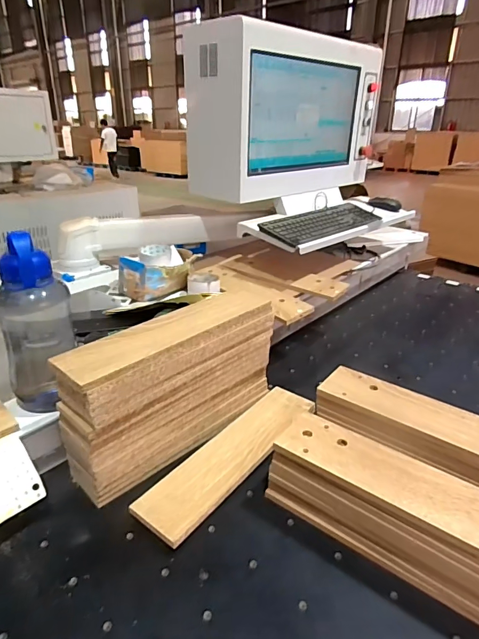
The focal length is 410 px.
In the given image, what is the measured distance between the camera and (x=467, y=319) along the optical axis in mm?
1186

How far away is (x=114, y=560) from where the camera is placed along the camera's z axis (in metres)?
0.530

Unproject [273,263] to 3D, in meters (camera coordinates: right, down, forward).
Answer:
(0.097, -0.157, 1.161)

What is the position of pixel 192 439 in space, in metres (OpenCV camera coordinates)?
(-0.080, 0.204, 0.702)

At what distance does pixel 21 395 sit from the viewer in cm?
61.5

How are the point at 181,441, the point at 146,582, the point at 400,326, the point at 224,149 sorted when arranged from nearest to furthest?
the point at 146,582
the point at 181,441
the point at 224,149
the point at 400,326

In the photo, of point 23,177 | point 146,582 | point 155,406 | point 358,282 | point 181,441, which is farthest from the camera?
point 23,177

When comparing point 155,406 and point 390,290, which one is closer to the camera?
point 155,406

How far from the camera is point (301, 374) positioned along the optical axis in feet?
2.998

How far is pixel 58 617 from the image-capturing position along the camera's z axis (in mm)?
466

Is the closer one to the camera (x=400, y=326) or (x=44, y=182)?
(x=400, y=326)

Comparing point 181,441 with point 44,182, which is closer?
point 181,441

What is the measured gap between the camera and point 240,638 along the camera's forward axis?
44.9cm

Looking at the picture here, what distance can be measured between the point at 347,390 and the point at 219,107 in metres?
0.744

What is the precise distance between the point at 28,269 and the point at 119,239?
0.632m

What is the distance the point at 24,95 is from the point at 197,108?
5.621 feet

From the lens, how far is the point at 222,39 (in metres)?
0.923

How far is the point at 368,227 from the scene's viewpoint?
1181 mm

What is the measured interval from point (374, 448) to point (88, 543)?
40.7cm

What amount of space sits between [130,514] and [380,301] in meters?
0.982

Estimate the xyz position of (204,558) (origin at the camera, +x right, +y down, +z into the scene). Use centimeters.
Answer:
(-4.5, 30.8, 53.2)

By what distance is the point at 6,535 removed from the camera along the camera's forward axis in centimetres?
55.6

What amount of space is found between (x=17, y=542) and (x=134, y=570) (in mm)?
169
